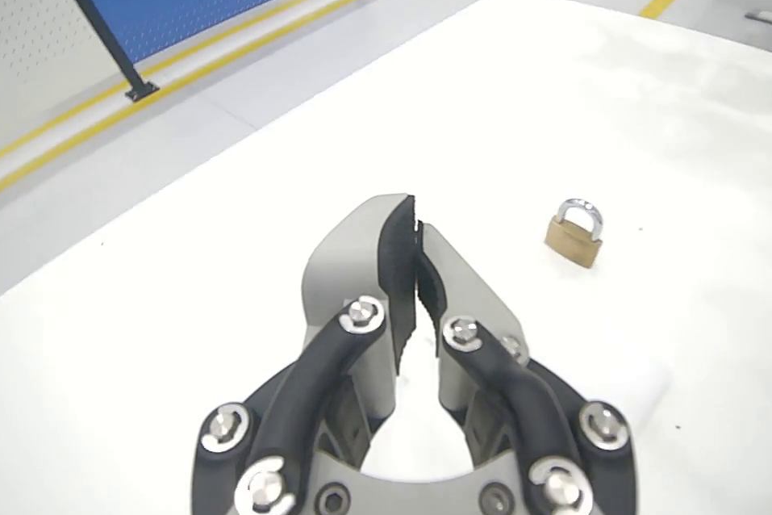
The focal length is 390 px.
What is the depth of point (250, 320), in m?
0.321
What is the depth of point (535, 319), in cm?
30.1
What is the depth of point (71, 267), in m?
0.372
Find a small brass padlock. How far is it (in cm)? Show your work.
Position in the image: (565, 236)
Edges: (552, 218), (601, 242)
Size in pixels = sqrt((601 - 552)^2 + (242 - 218)^2) = 55 px
Actual size ≈ 4.3 cm
Depth = focal length * actual size / size in pixels = 390 * 4.3 / 55 = 30.5 cm
